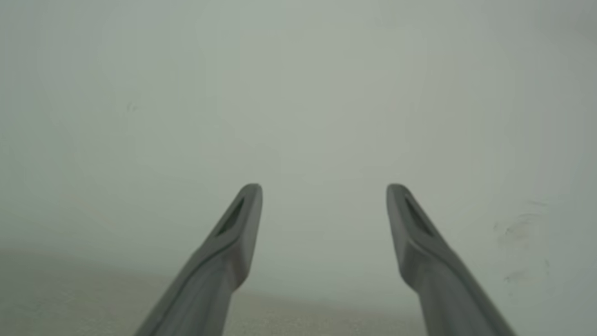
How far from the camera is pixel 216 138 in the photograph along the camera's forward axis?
1.995 feet

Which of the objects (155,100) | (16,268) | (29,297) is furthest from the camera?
(155,100)

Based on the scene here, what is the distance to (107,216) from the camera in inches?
26.61

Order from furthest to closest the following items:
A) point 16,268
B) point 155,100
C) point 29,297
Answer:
1. point 155,100
2. point 16,268
3. point 29,297

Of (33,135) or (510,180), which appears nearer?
(510,180)

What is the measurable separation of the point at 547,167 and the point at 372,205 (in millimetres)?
310

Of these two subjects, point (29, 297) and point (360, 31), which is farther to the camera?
point (360, 31)

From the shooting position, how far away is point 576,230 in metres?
0.524

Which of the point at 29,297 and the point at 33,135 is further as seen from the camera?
the point at 33,135

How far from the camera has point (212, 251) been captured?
7.9 cm

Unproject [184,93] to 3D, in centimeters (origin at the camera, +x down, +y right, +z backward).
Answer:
(-14.0, -21.2, -60.5)

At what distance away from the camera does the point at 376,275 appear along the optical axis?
60.0 cm

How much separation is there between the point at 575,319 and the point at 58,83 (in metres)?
1.109

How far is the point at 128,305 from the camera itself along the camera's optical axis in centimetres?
43.0

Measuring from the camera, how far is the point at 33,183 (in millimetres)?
697

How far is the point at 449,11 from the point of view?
0.507m

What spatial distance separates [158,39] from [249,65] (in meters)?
0.179

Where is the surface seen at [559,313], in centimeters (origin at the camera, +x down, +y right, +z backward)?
(27.8, 50.0, -55.2)

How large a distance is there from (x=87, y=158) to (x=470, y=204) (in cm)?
75.1

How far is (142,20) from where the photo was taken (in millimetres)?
597

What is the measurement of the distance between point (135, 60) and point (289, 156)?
0.339 meters

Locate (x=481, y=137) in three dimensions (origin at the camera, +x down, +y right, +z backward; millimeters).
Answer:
(-55, 318, -528)

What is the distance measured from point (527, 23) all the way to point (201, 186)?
0.640 meters
